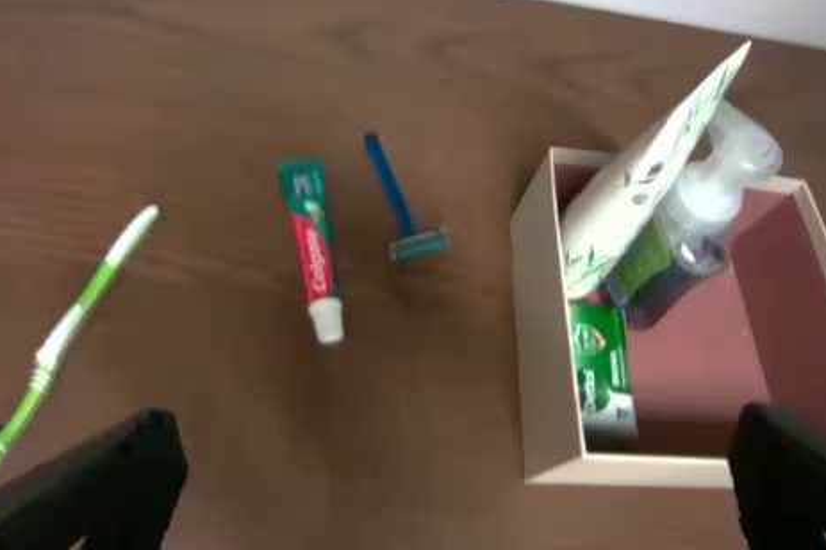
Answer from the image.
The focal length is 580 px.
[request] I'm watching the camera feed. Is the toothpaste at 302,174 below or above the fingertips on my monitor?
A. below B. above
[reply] B
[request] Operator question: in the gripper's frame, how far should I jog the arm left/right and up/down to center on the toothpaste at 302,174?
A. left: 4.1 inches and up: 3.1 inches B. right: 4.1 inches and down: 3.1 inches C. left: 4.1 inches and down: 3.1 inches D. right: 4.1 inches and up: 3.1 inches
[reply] C
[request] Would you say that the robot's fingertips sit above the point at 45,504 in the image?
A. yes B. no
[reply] A
